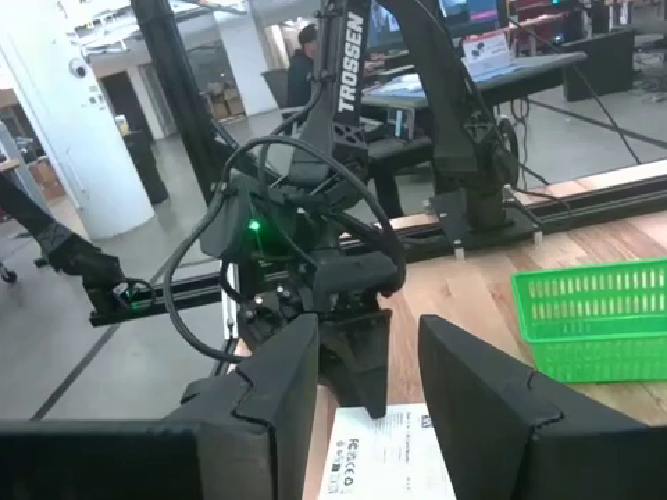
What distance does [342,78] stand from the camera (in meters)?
0.42

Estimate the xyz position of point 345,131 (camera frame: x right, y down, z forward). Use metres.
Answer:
(0.011, -0.112, 0.427)

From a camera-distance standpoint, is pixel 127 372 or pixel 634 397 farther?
pixel 127 372

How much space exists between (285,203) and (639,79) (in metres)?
5.15

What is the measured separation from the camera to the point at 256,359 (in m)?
0.08

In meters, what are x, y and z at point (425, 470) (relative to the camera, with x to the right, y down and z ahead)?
(0.060, 0.144, 0.294)

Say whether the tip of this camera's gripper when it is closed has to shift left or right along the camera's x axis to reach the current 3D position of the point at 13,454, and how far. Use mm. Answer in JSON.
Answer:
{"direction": "left", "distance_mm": 35}

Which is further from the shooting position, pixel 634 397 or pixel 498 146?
pixel 498 146

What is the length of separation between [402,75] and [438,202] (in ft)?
2.66

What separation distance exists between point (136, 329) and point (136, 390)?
0.65 m

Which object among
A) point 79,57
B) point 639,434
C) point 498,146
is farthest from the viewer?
point 79,57

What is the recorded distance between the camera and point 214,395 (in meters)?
0.07

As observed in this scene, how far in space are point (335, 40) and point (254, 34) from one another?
4.35 metres

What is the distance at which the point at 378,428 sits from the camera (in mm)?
335

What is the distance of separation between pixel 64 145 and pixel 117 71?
980 millimetres

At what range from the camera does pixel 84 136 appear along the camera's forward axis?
380.1 cm

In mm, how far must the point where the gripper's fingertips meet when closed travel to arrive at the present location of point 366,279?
219

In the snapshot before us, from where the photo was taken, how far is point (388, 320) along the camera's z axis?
0.36 metres

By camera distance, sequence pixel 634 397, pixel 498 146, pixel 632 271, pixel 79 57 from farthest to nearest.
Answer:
1. pixel 79 57
2. pixel 498 146
3. pixel 632 271
4. pixel 634 397

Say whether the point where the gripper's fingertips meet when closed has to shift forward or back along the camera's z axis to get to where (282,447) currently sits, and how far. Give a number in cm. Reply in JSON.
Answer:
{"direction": "back", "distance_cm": 4.6}

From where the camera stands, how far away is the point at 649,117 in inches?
139.78

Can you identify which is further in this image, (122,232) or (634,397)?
(122,232)

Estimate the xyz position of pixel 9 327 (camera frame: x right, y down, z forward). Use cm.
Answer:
(-224.4, 53.3, 306.9)

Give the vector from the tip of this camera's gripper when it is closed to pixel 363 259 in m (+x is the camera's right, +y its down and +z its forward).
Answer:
(0.013, -0.012, 0.228)

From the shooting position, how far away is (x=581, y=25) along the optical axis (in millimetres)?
4199

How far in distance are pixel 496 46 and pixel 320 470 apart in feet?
3.79

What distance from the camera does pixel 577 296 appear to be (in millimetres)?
452
